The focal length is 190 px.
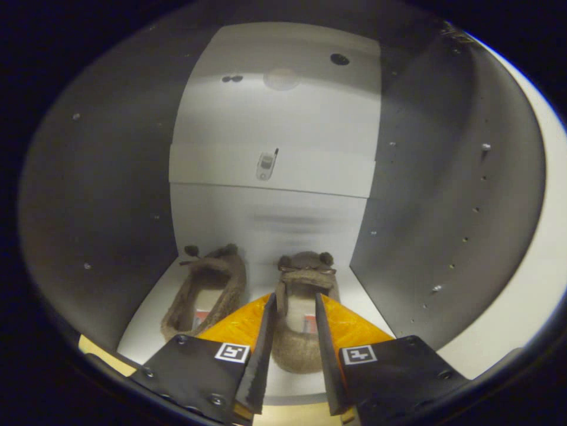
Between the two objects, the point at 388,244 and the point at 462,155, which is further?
the point at 388,244

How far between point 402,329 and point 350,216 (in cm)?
22.4

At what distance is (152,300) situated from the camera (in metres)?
0.203

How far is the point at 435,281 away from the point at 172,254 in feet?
1.311

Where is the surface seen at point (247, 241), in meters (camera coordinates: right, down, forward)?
(-0.063, 0.055, 0.327)

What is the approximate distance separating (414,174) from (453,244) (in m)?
0.110

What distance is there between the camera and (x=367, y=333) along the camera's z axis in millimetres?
78

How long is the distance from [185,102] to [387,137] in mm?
342

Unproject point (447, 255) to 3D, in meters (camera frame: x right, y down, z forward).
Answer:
(0.152, 0.044, 0.129)

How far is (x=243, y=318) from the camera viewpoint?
0.103 meters

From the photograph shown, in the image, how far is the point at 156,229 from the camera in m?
0.259

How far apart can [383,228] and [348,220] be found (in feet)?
0.243

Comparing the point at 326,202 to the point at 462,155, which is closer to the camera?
the point at 462,155

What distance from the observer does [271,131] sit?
274mm

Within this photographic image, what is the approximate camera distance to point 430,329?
11.8 centimetres

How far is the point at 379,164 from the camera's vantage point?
274 mm

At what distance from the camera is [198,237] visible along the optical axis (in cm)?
32.5

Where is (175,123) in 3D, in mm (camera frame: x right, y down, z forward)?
(-188, -174, 258)

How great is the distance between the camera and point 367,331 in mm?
81

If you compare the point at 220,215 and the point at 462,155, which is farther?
the point at 220,215

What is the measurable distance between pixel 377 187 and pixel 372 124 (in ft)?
0.419
